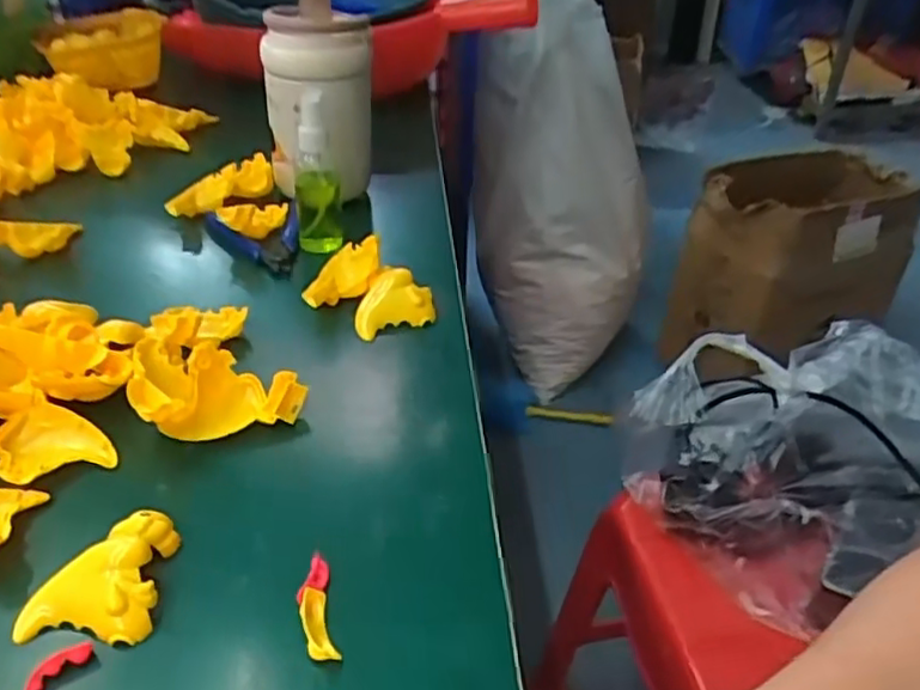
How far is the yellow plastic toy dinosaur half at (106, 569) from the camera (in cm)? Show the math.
Opposite edges: (15, 643), (170, 518)
True size ~ 9.0 cm
Size in the image = sqrt((170 - 15)**2 + (643 - 518)**2) = 199 px
Focal length ~ 760 px
Depth = focal length * true size / size in the image = 760 * 9.0 / 199 = 34.4 cm
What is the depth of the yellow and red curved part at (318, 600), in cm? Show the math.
Opposite edges: (314, 553), (329, 662)
True size ~ 4.9 cm
Size in the image = sqrt((329 - 314)**2 + (662 - 553)**2) = 110 px
Depth = focal length * true size / size in the image = 760 * 4.9 / 110 = 33.9 cm
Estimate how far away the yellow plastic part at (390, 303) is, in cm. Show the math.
Opposite edges: (355, 313), (436, 313)
True size ~ 5.7 cm
Size in the image = 436 - 355 = 81 px
Depth = focal length * true size / size in the image = 760 * 5.7 / 81 = 53.5 cm
